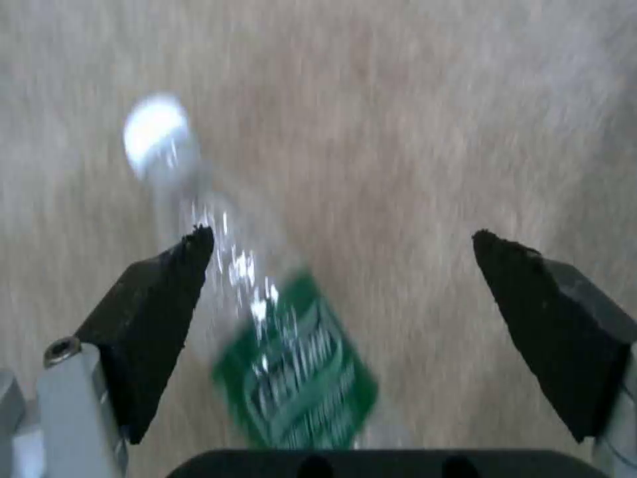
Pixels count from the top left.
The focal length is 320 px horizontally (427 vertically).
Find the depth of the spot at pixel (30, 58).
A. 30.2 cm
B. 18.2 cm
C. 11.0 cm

B

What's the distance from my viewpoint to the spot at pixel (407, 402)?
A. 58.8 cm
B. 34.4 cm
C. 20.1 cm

C

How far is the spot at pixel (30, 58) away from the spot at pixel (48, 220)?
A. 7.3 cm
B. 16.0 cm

A

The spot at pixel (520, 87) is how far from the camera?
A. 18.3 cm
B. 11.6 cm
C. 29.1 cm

C

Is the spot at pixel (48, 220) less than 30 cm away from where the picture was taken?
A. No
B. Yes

B

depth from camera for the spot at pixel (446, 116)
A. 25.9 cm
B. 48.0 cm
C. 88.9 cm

A

